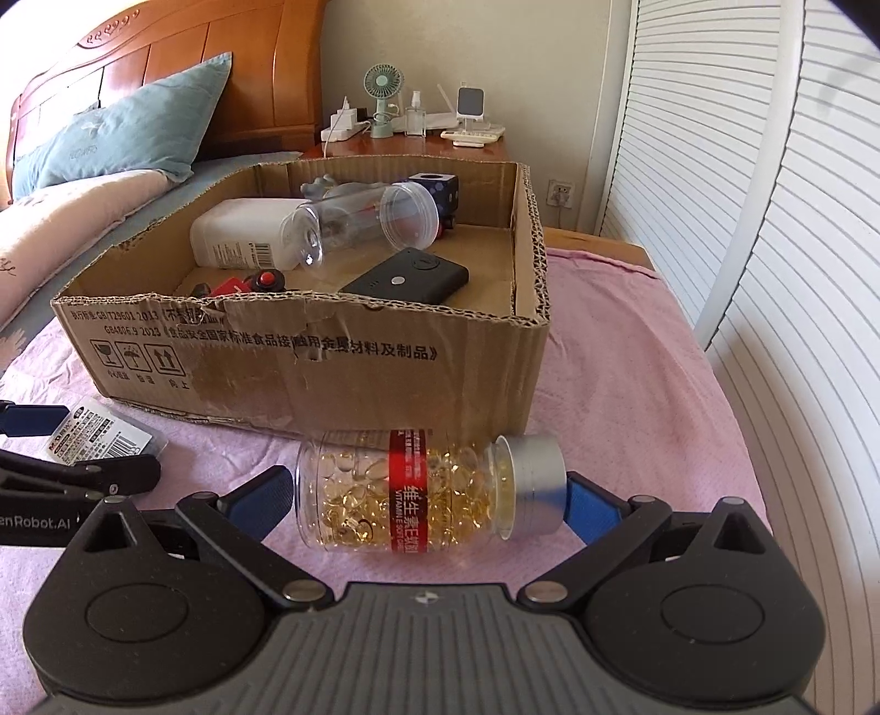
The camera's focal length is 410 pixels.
Input: How far off is the box from whoever took this picture?
Output: 15.0 centimeters
Input: Actual length of the red label at (407, 465), please.
Output: 4.4 centimeters
Input: How far should the jaws open to grab the red label at (407, 465)?
Output: 1.2 centimeters
Input: Estimate how far from the lens the white bottle at (242, 232) is.
Output: 25.7 centimeters
